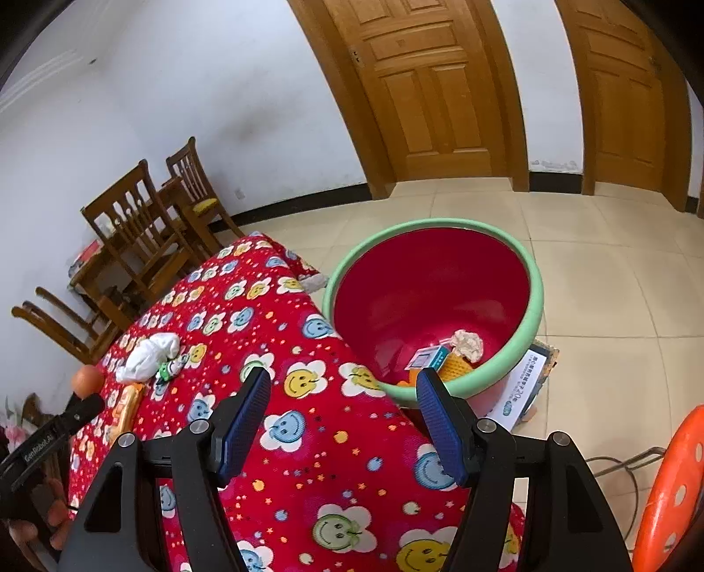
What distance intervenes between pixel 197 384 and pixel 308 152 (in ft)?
5.48

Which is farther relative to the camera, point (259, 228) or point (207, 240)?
point (259, 228)

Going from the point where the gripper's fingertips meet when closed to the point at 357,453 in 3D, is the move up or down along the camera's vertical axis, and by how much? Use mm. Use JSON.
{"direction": "down", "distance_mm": 57}

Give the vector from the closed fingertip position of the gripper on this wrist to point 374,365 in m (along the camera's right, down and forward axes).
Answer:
(0.042, 0.060, 0.274)

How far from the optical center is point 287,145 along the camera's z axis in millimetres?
1547

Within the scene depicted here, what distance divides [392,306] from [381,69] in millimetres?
1542

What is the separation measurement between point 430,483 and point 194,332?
1.057ft

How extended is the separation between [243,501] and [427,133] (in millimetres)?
1791

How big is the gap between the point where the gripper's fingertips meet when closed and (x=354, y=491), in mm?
77

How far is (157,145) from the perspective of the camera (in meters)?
1.76

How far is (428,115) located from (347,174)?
0.64 meters

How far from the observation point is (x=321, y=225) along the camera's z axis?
1670 millimetres

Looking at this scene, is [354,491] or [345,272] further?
[345,272]

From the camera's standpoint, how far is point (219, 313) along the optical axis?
32.6 cm

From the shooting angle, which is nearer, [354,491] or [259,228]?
[354,491]

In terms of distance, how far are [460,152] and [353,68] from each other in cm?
83.0

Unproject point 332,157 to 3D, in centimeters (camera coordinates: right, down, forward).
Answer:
(-8.1, -89.6, 153.1)

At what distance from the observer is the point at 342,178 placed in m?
1.63

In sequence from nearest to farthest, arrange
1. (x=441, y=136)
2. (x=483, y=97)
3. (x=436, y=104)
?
(x=483, y=97) < (x=436, y=104) < (x=441, y=136)

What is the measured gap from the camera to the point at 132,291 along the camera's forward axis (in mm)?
1129

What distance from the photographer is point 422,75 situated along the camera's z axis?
1094 mm

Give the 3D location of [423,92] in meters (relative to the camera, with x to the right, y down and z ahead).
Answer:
(0.449, -1.203, 1.176)

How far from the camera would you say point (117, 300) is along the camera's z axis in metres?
1.24

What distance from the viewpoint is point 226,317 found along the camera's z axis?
31.1 cm

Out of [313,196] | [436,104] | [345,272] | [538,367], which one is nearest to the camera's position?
[345,272]

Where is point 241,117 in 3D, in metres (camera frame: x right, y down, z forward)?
(-0.708, -1.245, 1.438)

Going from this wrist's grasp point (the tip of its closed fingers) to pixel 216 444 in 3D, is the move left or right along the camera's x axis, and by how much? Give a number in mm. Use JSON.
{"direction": "left", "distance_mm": 39}
